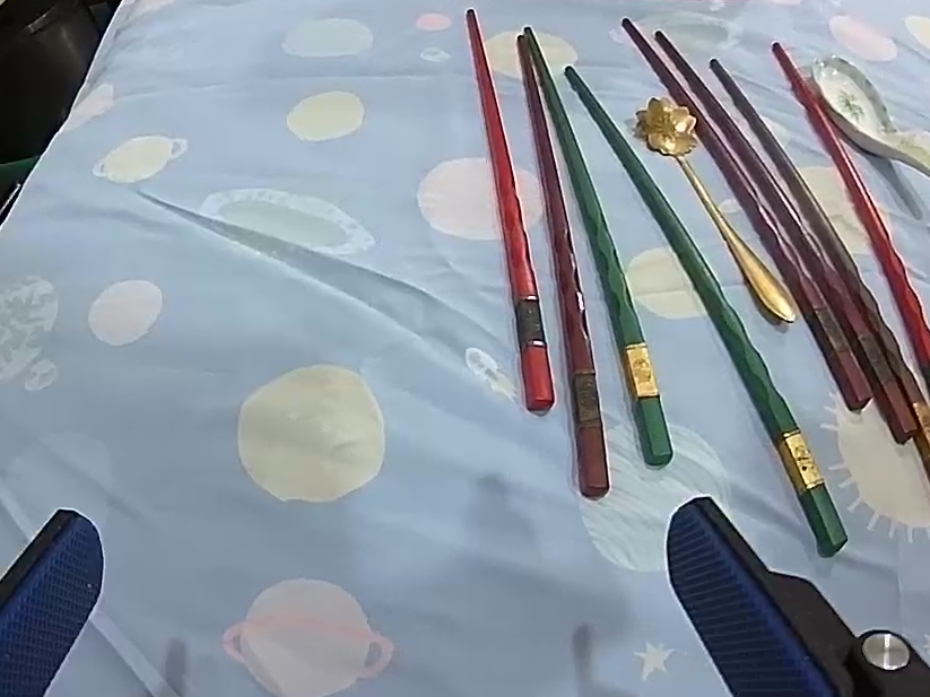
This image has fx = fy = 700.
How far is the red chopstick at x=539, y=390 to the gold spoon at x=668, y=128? Roughly 139 millimeters in a straight line.
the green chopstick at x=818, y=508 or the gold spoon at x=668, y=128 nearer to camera The green chopstick is nearer.
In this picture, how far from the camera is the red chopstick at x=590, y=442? It's about 192 millimeters away.
